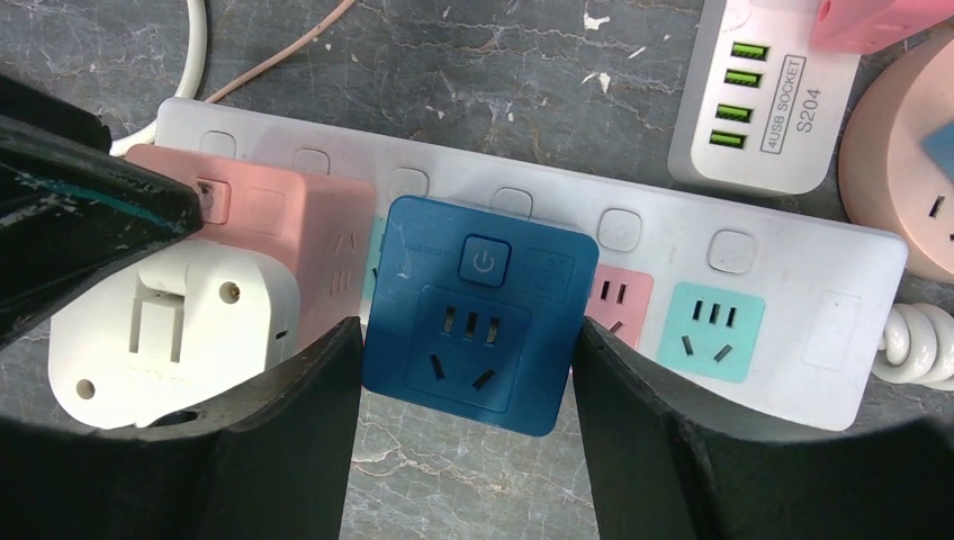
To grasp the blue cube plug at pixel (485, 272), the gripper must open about 5.7 cm.
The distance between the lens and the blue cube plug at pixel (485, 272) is 13.3 cm.
